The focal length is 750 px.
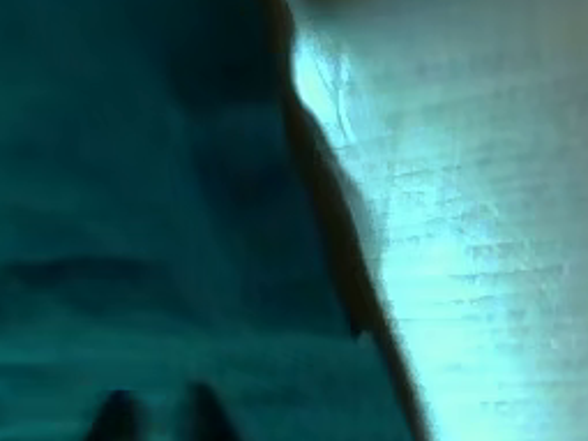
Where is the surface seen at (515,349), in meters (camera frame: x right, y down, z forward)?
(0.041, 0.024, 0.154)

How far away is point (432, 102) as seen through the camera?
0.118 meters

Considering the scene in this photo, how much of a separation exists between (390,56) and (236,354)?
0.075m

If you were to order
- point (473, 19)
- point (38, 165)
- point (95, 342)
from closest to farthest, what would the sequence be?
point (473, 19), point (38, 165), point (95, 342)

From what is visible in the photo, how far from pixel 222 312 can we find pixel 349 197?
0.038 metres

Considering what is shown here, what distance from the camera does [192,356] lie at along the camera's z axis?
0.162 m

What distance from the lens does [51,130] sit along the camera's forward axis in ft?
0.421

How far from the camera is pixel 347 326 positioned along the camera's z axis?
0.153 meters

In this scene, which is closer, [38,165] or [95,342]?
[38,165]

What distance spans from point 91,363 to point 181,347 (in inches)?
0.93

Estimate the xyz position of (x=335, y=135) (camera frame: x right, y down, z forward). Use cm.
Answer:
(0.6, -1.4, 12.4)

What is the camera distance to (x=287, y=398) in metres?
0.171

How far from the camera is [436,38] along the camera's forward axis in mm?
111

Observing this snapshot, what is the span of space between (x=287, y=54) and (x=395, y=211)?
35 millimetres

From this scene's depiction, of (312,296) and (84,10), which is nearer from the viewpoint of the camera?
(84,10)

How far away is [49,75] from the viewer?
12.0 cm

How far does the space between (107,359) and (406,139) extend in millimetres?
85

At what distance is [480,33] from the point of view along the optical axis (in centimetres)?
11.0

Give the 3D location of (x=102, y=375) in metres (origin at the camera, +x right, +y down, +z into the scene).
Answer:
(-0.044, 0.036, 0.170)

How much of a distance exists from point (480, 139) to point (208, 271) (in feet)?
0.184

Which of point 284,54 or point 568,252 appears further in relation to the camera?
point 568,252

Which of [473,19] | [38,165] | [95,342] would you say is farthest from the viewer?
[95,342]

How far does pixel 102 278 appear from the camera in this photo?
0.151 m
